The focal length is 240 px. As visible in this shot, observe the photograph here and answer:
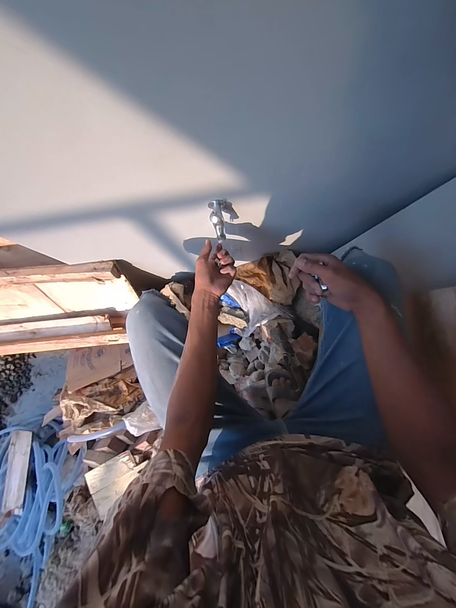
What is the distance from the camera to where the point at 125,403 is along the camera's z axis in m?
0.83

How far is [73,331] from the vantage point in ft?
3.34

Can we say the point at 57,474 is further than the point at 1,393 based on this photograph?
No

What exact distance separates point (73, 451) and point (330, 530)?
92.5 cm

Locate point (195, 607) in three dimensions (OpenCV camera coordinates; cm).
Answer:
(-2.5, 23.6, 18.9)

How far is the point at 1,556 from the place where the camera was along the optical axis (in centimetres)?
114.4

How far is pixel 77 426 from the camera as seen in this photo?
33.50 inches

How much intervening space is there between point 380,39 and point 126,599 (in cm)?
81.3

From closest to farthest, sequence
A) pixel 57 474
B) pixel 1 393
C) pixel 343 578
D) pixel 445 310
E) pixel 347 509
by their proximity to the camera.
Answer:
pixel 343 578
pixel 347 509
pixel 445 310
pixel 57 474
pixel 1 393

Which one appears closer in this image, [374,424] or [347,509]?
[347,509]

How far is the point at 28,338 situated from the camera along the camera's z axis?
40.10 inches

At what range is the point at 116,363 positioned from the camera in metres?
0.93

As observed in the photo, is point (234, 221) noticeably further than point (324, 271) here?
Yes

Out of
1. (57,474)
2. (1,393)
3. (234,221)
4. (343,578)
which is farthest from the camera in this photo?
(1,393)

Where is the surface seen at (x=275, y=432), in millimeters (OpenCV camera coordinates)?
(86, 233, 440)

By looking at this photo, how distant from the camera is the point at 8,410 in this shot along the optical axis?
4.098ft

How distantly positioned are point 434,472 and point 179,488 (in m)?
0.32

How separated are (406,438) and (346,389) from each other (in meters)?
0.10

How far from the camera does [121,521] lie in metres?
0.22

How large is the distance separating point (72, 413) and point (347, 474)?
0.89 m

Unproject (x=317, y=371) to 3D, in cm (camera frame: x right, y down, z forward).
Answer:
(16.9, 12.9, 46.1)

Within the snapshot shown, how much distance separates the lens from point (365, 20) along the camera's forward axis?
17.07 inches

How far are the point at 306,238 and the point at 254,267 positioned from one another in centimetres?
22.0
